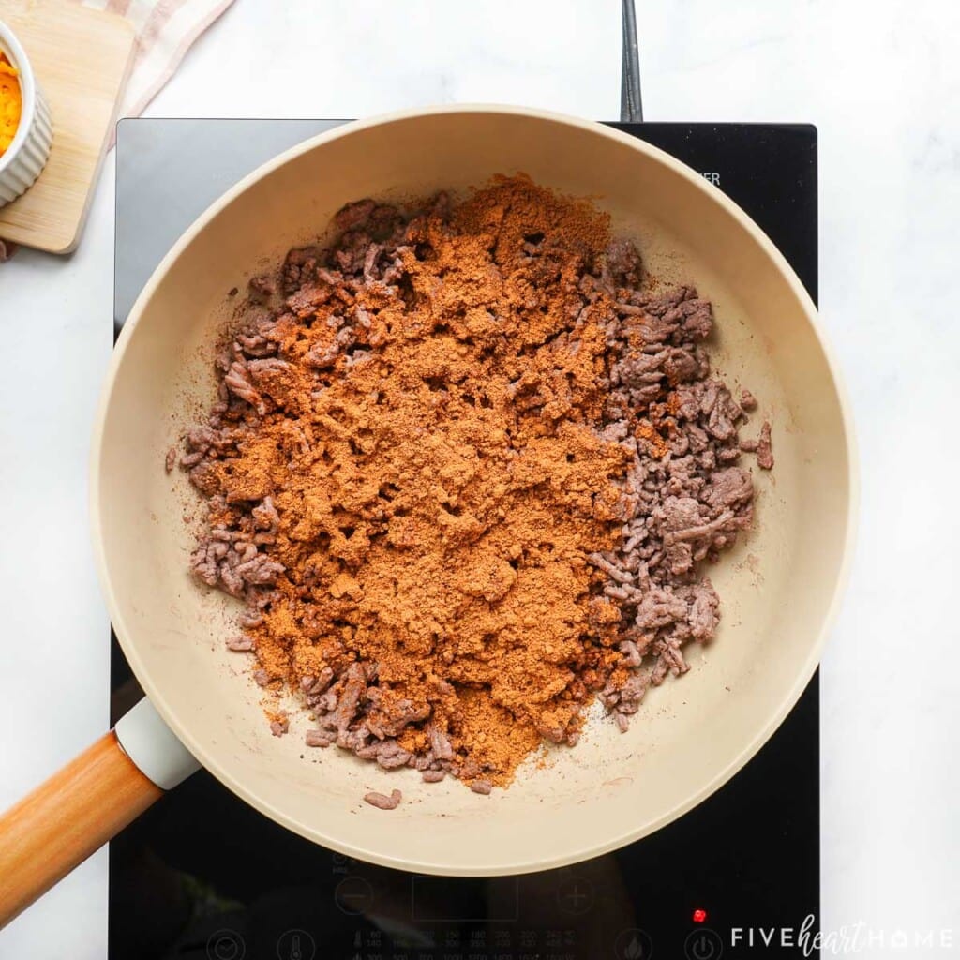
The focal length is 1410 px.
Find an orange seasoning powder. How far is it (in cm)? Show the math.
Location: (451, 485)
Opposite edges: (423, 749), (480, 192)
Apparent size = √((480 - 423)² + (749 - 192)²) = 560 px
True size ≈ 21.9 cm
Distance from the camera = focal length · true size / apparent size = 1410 · 21.9 / 560 = 55.1 cm
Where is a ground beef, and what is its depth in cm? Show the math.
Location: (622, 414)
Opposite edges: (170, 468), (770, 468)
Apparent size = 770 - 170 = 600 px
True size ≈ 23.7 cm
Distance from the camera = focal length · true size / apparent size = 1410 · 23.7 / 600 = 55.7 cm
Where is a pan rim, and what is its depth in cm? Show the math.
Location: (572, 851)
Opposite edges: (174, 730), (791, 270)
Apparent size = √((791 - 174)² + (730 - 270)²) = 770 px
True size ≈ 27.4 cm
Distance from the camera = focal length · true size / apparent size = 1410 · 27.4 / 770 = 50.2 cm
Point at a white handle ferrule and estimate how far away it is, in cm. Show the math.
Location: (155, 747)
Opposite edges: (127, 713), (183, 781)
Apparent size = √((183 - 127)² + (781 - 713)²) = 88 px
True size ≈ 3.1 cm
Distance from the camera = focal length · true size / apparent size = 1410 · 3.1 / 88 = 49.7 cm
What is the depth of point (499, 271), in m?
0.565
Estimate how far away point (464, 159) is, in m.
0.550
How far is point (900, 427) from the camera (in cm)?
63.8
